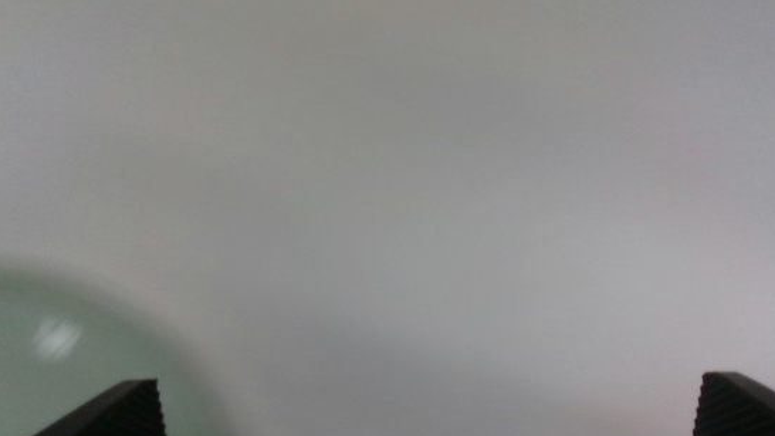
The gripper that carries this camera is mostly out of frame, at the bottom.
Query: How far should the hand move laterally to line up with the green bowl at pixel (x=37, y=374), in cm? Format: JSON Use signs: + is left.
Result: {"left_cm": 13.8}
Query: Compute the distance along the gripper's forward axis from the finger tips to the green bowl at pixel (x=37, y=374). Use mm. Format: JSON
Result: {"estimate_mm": 99}
